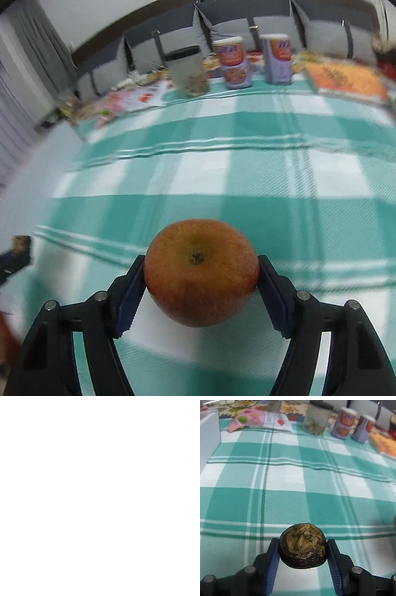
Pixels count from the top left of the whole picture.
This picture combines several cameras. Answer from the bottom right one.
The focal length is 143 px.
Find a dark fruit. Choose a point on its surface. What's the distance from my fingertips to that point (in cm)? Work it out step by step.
Where the fingertips would meet: at (301, 542), depth: about 13.1 cm
Dark fruit: at (302, 546), depth: about 10.0 cm
Ahead = object depth - fingertip depth = 10.0 - 13.1 = -3.1 cm
Right of the fingertips: about 0.0 cm
Down from the fingertips: about -0.6 cm
Total distance = sqrt(ahead^2 + right^2 + down^2) = sqrt((-3.1)^2 + 0.0^2 + (-0.6)^2) = 3.2 cm
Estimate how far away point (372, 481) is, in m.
0.36
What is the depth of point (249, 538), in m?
0.20
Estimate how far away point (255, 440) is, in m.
0.36
